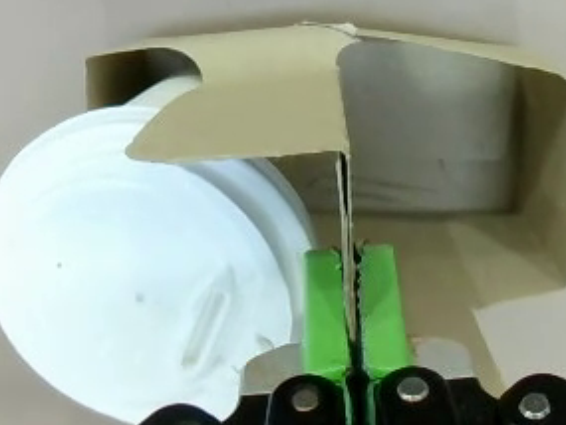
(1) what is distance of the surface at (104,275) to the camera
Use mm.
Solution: 182 mm or so.
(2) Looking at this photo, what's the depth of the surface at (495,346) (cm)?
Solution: Its depth is about 37.4 cm.
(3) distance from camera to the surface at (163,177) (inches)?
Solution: The camera is 6.8 in from the surface at (163,177).
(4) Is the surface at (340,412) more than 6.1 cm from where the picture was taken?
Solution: yes
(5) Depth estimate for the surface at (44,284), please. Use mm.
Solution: Roughly 186 mm.
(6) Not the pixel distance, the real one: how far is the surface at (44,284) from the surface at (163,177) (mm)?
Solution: ~47 mm
